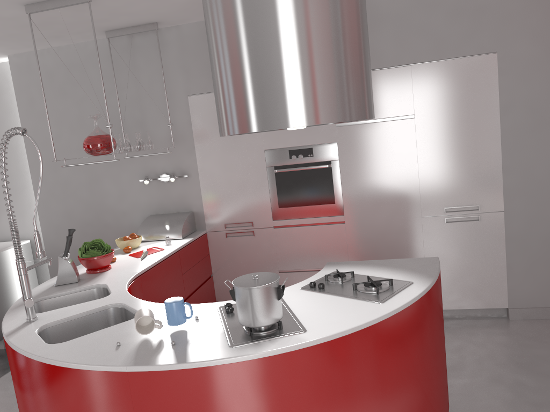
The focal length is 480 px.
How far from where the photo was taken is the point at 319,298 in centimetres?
216

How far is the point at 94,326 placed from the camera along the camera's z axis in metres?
2.38

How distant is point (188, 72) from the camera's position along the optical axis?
3.94 meters

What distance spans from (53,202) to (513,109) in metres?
3.96

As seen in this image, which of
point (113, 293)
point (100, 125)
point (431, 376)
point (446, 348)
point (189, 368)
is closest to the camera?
point (189, 368)

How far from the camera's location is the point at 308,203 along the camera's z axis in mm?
3914

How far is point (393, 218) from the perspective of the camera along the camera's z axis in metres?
3.79

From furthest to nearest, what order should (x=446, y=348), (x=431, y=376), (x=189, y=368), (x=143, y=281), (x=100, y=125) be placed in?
(x=100, y=125)
(x=446, y=348)
(x=143, y=281)
(x=431, y=376)
(x=189, y=368)

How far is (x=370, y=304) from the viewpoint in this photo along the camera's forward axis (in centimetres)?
202

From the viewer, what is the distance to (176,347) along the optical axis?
181 centimetres

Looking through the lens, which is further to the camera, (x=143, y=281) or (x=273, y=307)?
(x=143, y=281)

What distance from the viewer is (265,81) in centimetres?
167

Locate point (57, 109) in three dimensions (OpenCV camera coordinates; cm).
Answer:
(-194, -86, 425)

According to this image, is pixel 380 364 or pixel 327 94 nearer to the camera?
pixel 327 94

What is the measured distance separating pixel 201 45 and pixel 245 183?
1184mm

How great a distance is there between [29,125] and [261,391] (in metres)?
3.70

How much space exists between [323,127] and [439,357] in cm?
206

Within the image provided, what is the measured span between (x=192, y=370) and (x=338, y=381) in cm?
55

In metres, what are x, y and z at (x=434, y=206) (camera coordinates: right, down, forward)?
(1.24, 0.01, 3.71)

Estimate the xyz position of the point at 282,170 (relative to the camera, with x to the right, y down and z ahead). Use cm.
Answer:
(6, -29, 387)

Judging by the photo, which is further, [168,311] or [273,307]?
[168,311]

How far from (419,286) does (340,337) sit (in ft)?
1.89

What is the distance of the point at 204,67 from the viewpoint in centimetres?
390
